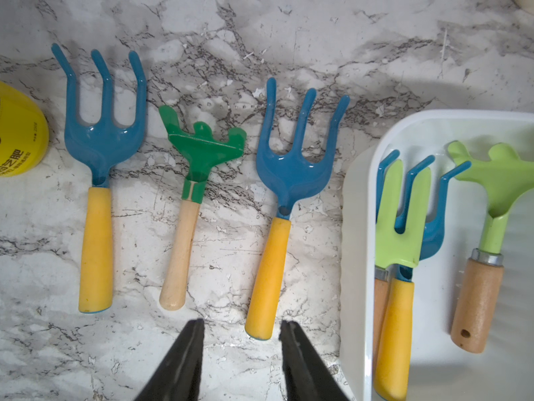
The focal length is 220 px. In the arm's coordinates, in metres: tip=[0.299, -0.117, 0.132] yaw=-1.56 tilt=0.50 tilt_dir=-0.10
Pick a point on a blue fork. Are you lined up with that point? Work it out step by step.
Blue fork: at (101, 145)
Spot straight below the gripper: (233, 263)
Gap right in the picture ~ -0.120 m
Gap up in the picture ~ 0.103 m
Picture right, in the arm's axes = (cos(yaw), sin(yaw)) = (cos(-1.56), sin(-1.56)) = (0.011, -1.000)
Picture up, in the arm's axes = (-sin(yaw), cos(yaw)) = (1.000, 0.011)
Move = gap right * picture right + gap up * picture up = -0.120 * (0.011, -1.000) + 0.103 * (1.000, 0.011) = (0.102, 0.121) m
Goal = tip + move = (0.299, -0.117) + (0.102, 0.121) = (0.401, 0.004) m
Length of the move = sqrt(0.102**2 + 0.121**2) = 0.158 m
Lined up (within 0.02 m)? 0.158 >= 0.02, so no
